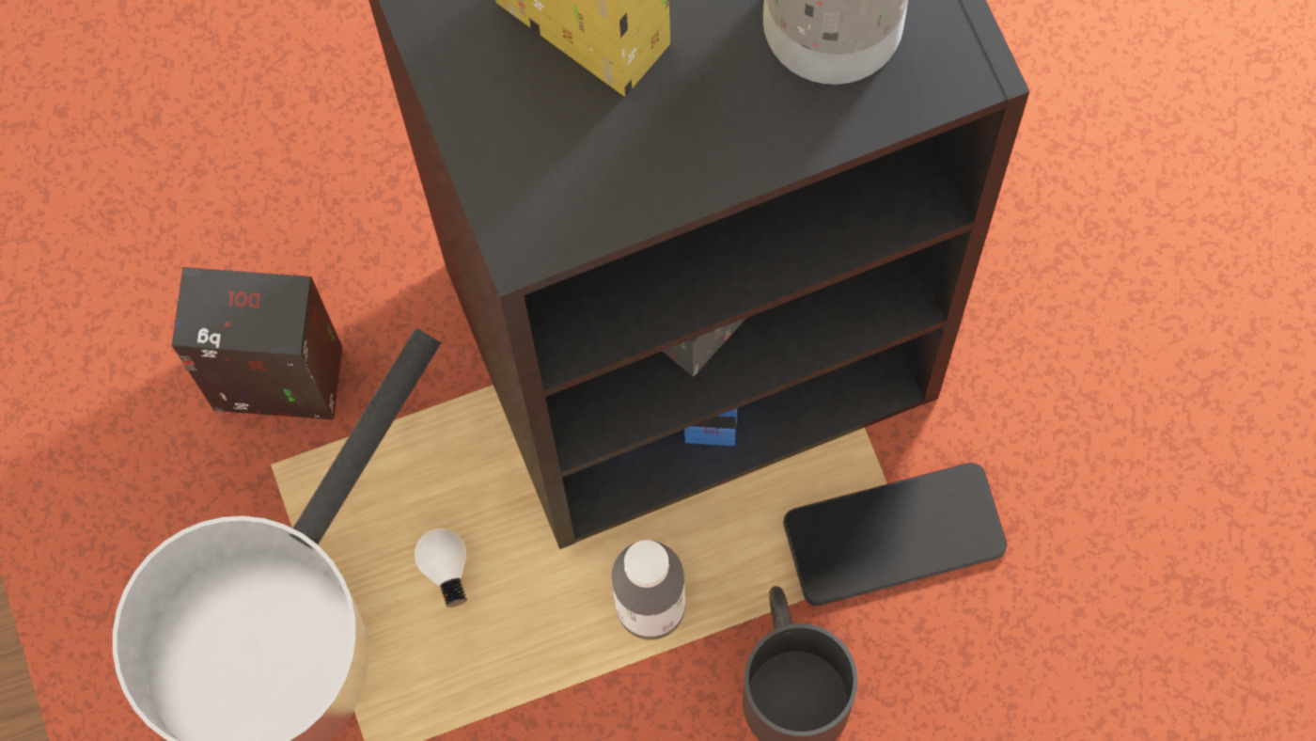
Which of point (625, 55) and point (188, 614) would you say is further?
point (188, 614)

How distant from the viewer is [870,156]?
1.437 meters

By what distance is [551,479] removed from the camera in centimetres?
178.8

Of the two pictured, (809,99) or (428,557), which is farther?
(428,557)

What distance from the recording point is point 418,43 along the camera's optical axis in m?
1.452

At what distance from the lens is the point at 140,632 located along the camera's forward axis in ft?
6.353

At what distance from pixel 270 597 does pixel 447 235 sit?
0.358m

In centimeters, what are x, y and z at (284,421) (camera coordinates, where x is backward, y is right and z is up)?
(-201.6, -28.0, -3.8)

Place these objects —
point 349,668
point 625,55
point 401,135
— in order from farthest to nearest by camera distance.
point 401,135, point 349,668, point 625,55

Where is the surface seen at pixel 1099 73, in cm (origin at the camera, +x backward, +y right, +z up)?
(-208.5, 34.3, 23.0)

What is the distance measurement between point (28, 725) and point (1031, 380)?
110.9cm

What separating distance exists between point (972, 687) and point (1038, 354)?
0.259 m

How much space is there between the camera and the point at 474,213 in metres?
1.424

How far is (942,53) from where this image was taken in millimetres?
1446

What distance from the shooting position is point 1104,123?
207.3 cm

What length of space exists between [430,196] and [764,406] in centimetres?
33.3

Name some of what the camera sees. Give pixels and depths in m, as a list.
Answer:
- mug (798, 681): 1.949 m
- pot (257, 609): 1.969 m

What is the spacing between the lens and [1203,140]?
6.782ft
